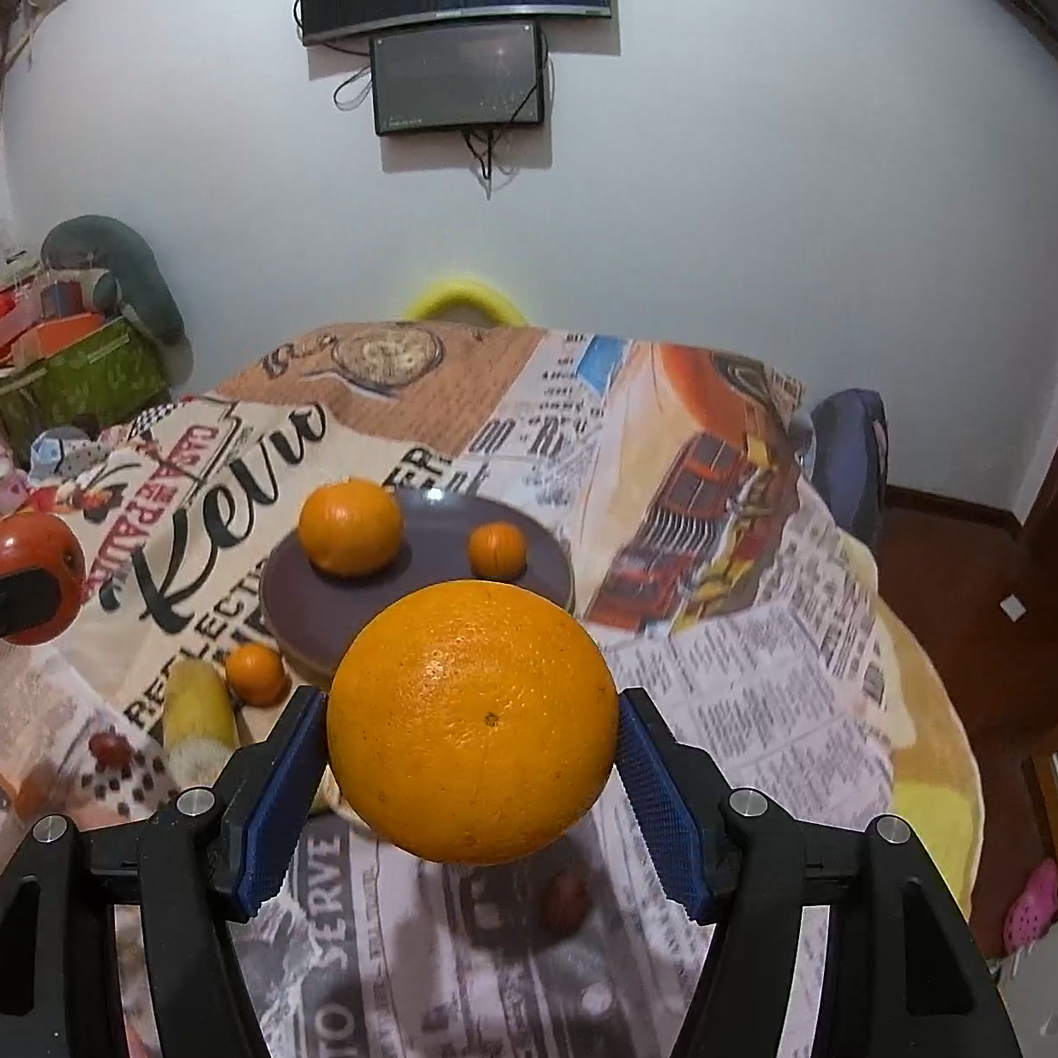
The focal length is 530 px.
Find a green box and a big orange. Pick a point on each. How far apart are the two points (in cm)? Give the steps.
Green box: pixel (108, 373), depth ≈ 121.6 cm
Big orange: pixel (471, 718), depth ≈ 9.4 cm
Gap in the image plane ≈ 120.7 cm
Depth gap = 121.6 - 9.4 = 112.2 cm
Total distance = √(gap in the image plane² + depth gap²) = √(120.7² + 112.2²) = 164.8 cm
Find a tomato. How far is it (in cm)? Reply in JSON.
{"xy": [27, 539], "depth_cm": 12.8}
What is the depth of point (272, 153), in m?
1.008
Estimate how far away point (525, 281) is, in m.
1.189
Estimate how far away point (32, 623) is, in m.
0.126
